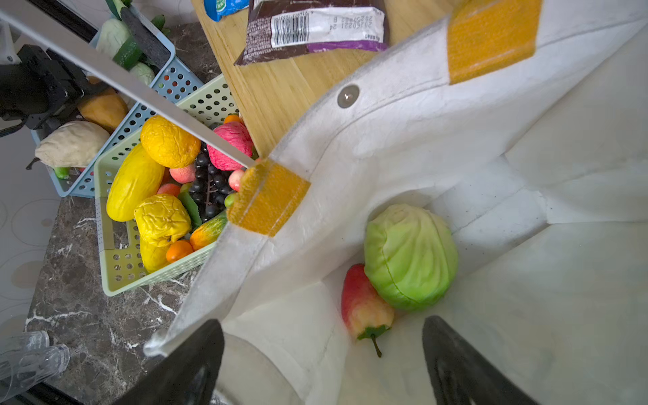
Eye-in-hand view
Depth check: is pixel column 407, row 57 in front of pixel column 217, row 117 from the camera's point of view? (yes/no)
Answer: Yes
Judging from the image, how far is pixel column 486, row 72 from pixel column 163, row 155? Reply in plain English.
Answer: The direct distance between pixel column 486, row 72 and pixel column 163, row 155 works out to 35.8 centimeters.
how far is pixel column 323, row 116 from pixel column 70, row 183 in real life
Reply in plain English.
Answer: The actual distance between pixel column 70, row 183 and pixel column 323, row 116 is close to 50.8 centimeters.
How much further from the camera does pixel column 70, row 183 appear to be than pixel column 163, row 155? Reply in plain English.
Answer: With pixel column 163, row 155 set to zero depth, pixel column 70, row 183 sits at 7.9 centimeters.
